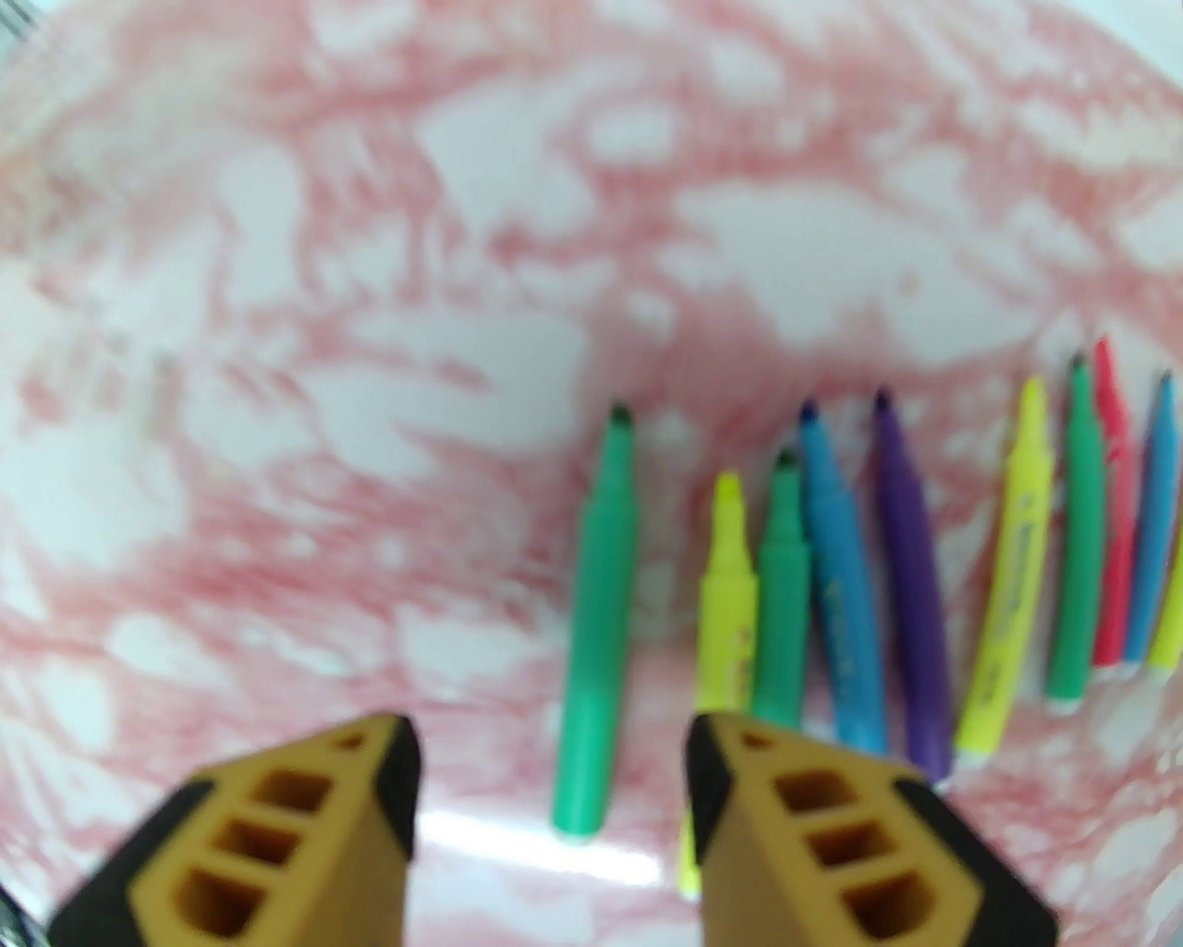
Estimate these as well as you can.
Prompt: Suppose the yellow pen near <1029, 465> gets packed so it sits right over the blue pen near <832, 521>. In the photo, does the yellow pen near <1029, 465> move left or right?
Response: Left

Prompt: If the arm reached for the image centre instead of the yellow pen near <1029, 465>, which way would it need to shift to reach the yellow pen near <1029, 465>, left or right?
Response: Right

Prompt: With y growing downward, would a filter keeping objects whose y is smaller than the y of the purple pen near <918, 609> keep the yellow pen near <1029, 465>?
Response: Yes

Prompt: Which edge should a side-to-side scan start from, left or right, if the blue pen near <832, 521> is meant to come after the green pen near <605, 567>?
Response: Left

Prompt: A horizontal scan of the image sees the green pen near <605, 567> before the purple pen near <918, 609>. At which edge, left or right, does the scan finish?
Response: Right

